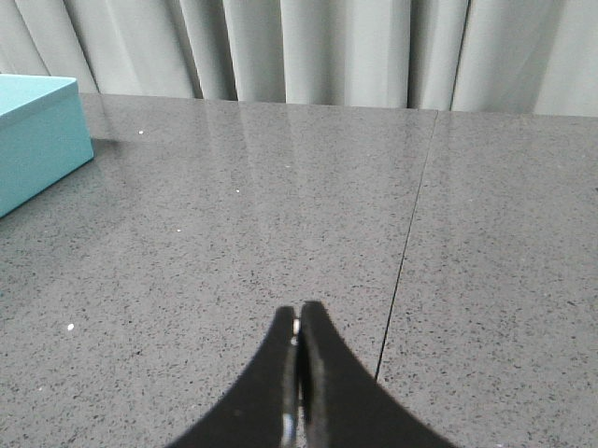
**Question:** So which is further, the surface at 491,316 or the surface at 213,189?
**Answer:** It would be the surface at 213,189.

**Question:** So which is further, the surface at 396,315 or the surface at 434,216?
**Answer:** It would be the surface at 434,216.

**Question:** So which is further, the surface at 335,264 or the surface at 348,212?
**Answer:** It would be the surface at 348,212.

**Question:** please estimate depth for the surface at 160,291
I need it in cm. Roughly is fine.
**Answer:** I'd say 38 centimetres.

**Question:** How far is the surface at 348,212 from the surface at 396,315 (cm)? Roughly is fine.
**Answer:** Estimated: 14 centimetres.

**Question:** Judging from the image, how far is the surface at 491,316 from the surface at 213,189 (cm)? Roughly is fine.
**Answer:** Around 31 centimetres, point to point.

